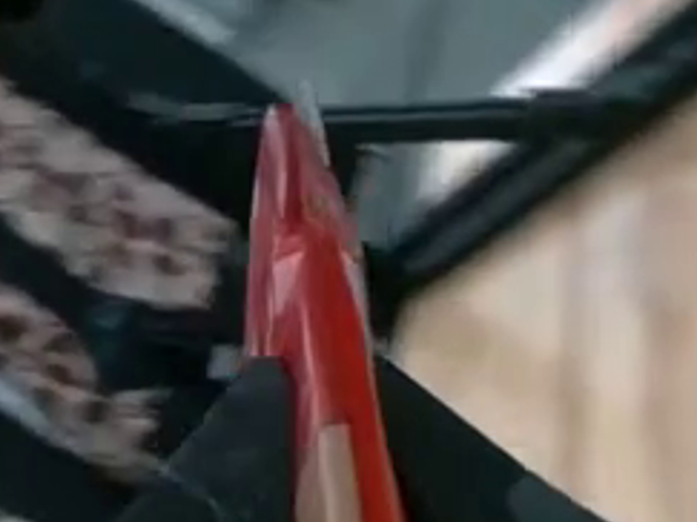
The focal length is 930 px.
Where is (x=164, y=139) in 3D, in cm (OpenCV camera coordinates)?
(-13.0, -8.6, 63.9)

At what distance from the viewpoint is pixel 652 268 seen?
0.513 m

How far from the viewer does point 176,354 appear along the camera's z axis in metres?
0.846

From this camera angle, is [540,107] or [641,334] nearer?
[641,334]

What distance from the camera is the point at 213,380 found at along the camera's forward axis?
872 mm

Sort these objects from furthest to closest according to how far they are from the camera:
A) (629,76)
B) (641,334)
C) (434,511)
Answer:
(629,76) > (641,334) > (434,511)

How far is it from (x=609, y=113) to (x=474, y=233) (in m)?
0.136

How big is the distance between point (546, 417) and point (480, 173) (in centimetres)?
23.6

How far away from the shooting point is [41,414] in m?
2.384

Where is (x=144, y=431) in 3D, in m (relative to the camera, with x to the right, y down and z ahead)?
(-0.561, 0.466, 2.491)

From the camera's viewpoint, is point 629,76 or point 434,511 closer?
point 434,511

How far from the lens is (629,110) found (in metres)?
0.574

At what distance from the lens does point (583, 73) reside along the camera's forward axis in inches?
26.33

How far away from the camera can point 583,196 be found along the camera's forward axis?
0.611m

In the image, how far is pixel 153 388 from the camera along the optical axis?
2.792 ft

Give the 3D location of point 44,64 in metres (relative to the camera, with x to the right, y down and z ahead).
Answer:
(-0.208, -0.134, 0.608)

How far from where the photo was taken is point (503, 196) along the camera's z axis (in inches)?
26.03

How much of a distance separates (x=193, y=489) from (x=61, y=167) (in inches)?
110.44

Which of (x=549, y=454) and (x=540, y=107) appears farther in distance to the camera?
(x=540, y=107)

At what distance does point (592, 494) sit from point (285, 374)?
38.7cm

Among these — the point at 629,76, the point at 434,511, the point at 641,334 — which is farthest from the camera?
the point at 629,76

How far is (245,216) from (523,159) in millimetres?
199
